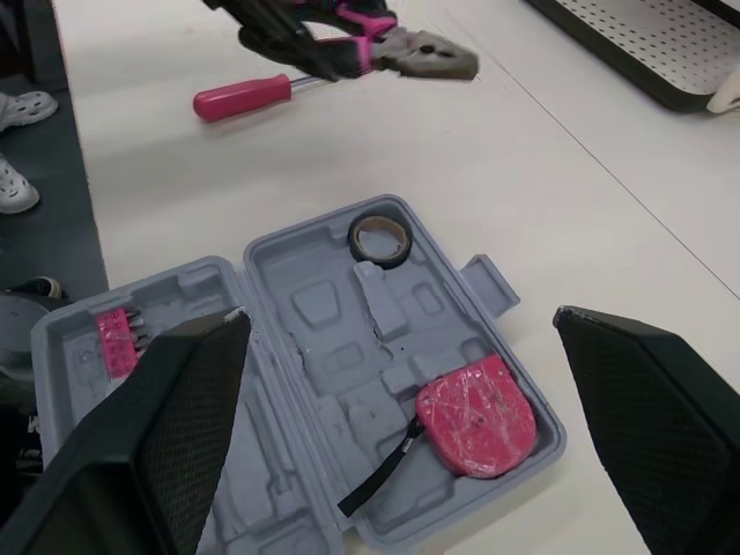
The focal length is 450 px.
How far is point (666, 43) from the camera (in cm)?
45.7
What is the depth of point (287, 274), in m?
0.30
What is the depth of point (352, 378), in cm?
26.7
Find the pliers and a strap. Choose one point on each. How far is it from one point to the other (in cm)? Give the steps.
Pliers: pixel (273, 31), depth ≈ 22.7 cm
Strap: pixel (365, 490), depth ≈ 21.6 cm
Offset across the image ≈ 23.2 cm
Depth offset = 22.7 - 21.6 = 1.1 cm
Total distance = √(offset across the image² + depth offset²) = √(23.2² + 1.1²) = 23.2 cm
